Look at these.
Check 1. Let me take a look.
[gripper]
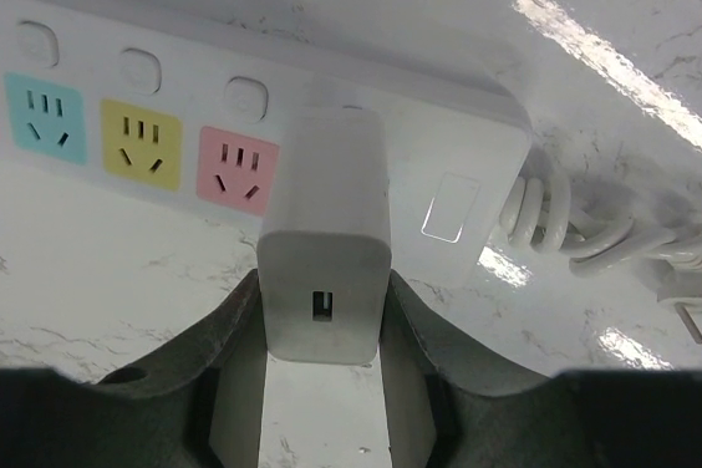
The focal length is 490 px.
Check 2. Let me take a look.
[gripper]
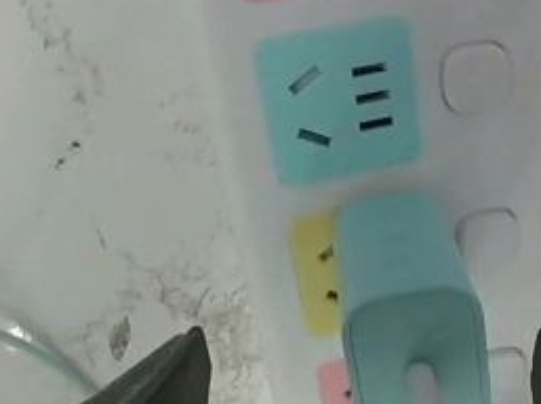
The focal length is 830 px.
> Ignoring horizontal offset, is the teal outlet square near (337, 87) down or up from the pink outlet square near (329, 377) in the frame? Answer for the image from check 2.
Up.
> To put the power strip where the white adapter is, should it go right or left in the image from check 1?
Left.
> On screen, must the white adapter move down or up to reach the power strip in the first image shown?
Up.
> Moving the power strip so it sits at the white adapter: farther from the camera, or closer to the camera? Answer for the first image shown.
Closer.
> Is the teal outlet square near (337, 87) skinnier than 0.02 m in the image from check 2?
No.
